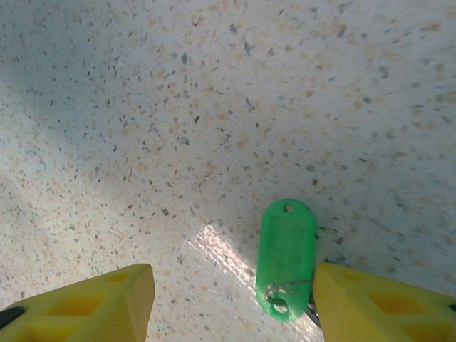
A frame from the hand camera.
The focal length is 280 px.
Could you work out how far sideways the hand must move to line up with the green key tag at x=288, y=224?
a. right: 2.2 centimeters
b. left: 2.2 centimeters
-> a
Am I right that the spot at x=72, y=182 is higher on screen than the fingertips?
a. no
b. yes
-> b
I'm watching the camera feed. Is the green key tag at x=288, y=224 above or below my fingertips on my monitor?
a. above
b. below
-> a
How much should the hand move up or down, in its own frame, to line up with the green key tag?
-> Up: 0.5 centimeters.
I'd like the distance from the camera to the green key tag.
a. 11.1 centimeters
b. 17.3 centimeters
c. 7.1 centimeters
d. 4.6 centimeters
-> a
